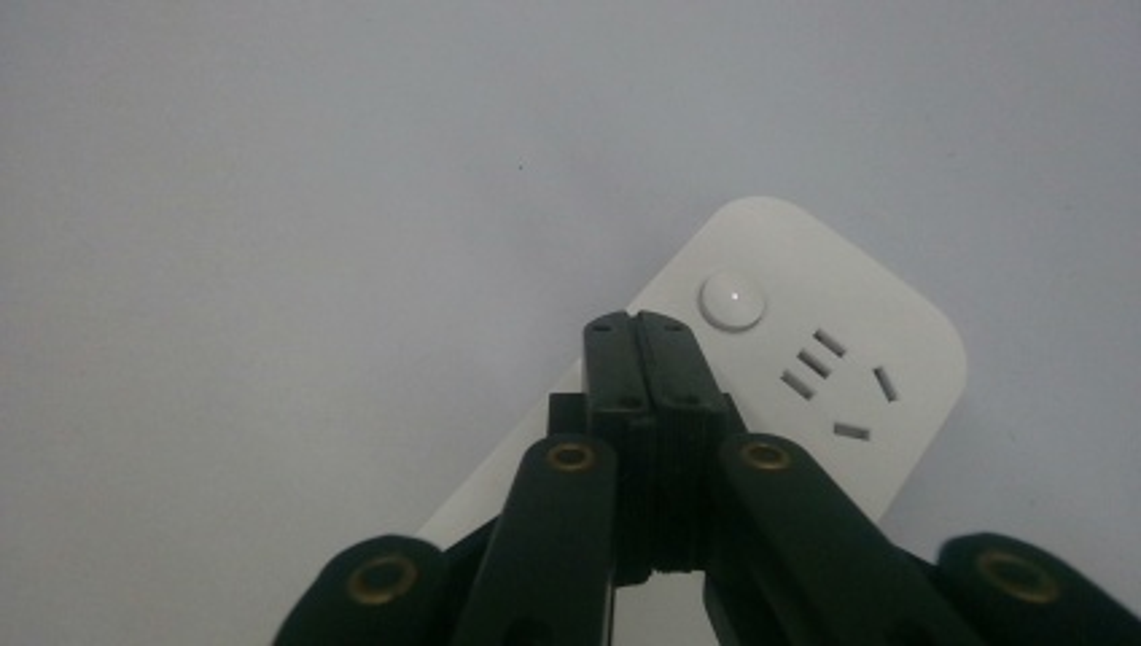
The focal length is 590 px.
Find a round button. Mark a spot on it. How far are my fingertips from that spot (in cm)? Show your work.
Where the fingertips would meet: pixel (615, 356), depth ≈ 11.2 cm
Round button: pixel (730, 300), depth ≈ 12.9 cm
Ahead = object depth − fingertip depth = 12.9 − 11.2 = 1.7 cm
Right of the fingertips ≈ 2.7 cm
Down from the fingertips ≈ -1.1 cm
Distance = √(ahead² + right² + down²) = √(1.7² + 2.7² + (-1.1)²) = 3.4 cm
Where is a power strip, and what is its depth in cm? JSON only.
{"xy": [832, 351], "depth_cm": 12.8}
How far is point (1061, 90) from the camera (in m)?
0.200
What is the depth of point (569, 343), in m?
0.160
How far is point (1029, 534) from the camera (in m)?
0.148
